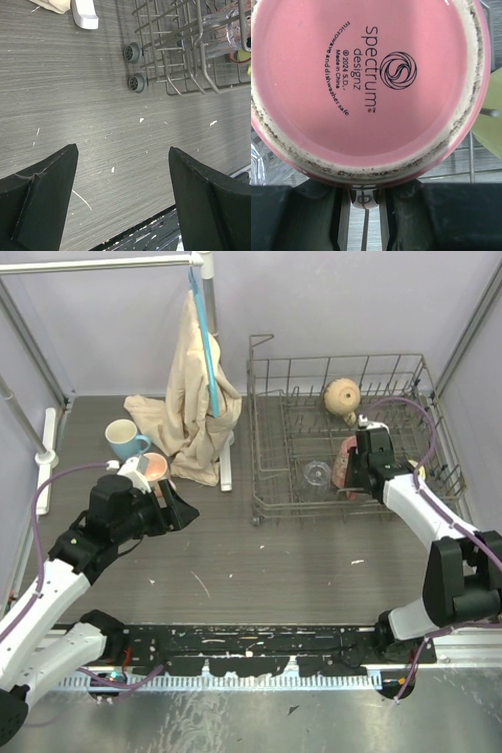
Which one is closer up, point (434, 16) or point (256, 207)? point (256, 207)
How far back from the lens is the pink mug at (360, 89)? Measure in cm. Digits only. 8
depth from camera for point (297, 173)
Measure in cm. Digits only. 24
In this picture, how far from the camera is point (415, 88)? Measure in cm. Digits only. 8
